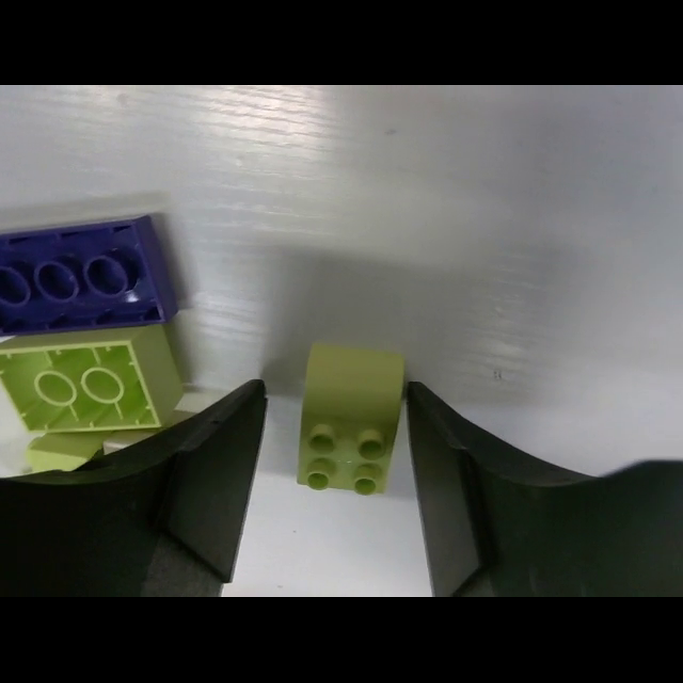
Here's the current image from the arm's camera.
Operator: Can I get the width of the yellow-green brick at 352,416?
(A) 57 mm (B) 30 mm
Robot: B
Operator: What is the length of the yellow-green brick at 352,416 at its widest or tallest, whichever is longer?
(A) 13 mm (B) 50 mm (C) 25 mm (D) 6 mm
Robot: B
